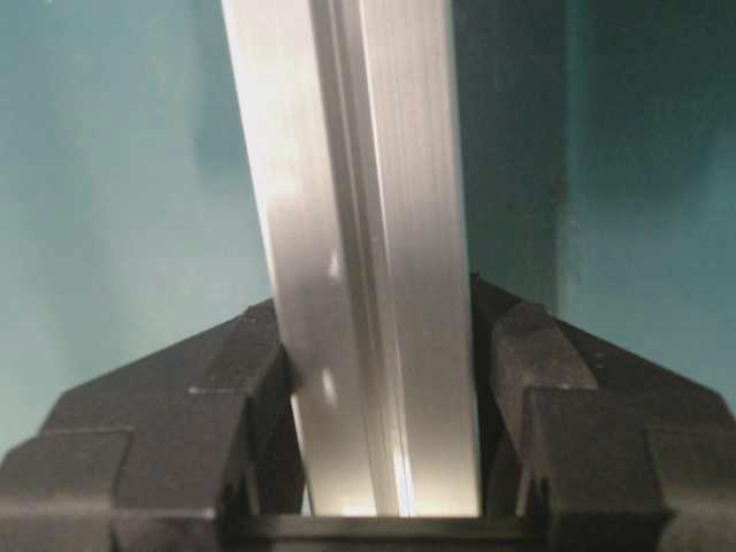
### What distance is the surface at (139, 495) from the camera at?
Roughly 0.073 m

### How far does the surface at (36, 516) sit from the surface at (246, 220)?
Roughly 0.111 m

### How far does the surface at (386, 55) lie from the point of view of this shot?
Roughly 0.098 m

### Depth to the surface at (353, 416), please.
Roughly 0.115 m

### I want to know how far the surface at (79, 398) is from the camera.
Roughly 0.091 m

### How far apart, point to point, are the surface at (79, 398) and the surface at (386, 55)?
Roughly 0.058 m

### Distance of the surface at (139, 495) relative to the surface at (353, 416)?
Roughly 0.047 m

